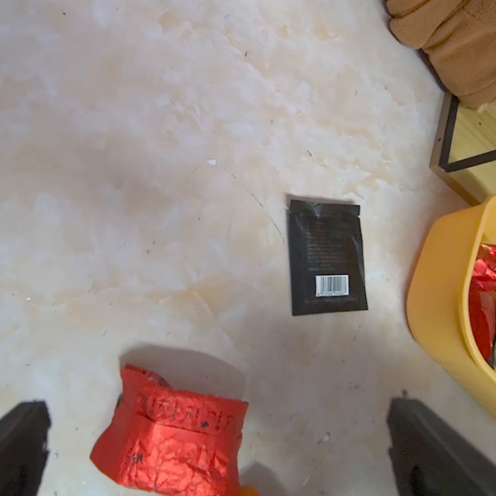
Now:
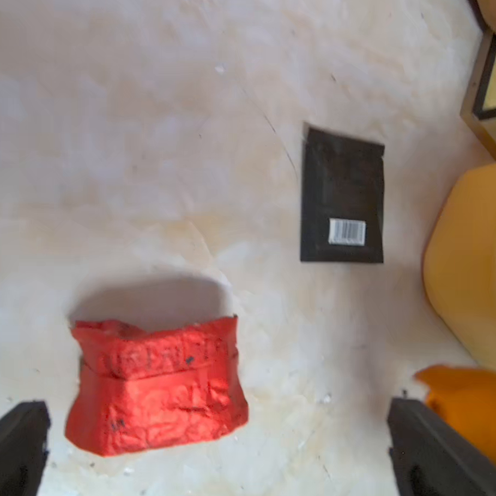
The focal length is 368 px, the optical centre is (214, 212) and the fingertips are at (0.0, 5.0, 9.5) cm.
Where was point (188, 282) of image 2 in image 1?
[196, 344]
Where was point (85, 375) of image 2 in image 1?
[120, 410]
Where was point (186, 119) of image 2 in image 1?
[186, 207]
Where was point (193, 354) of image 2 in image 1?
[208, 420]
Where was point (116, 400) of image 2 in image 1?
[142, 437]
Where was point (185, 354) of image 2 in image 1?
[202, 418]
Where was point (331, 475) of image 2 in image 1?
out of view
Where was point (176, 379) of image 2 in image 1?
[191, 436]
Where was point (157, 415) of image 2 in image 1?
[168, 463]
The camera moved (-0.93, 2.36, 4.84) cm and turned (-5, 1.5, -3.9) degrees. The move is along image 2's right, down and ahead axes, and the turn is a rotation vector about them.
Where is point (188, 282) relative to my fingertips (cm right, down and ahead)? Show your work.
Same point in image 1: (196, 344)
Lens distortion: small, but non-square pixels can throw off triangulation
Estimated depth ~ 21.7 cm
Right of the camera ~ -1.5 cm
Down from the camera ~ 3.9 cm
Offset = (right, down, depth) - fingertips = (-1.5, 3.9, 21.7) - (0.0, 5.0, 9.5) = (-1.5, -1.1, 12.2) cm
Would the fingertips close on that exact spot? no
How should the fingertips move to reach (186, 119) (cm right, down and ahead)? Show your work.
Same point in image 1: (186, 207)
Lens distortion: small, but non-square pixels can throw off triangulation
Estimated depth ~ 22.3 cm
Right of the camera ~ -1.7 cm
Down from the camera ~ -5.3 cm
Offset = (right, down, depth) - fingertips = (-1.7, -5.3, 22.3) - (0.0, 5.0, 9.5) = (-1.7, -10.3, 12.8) cm
Would the fingertips close on that exact spot? no
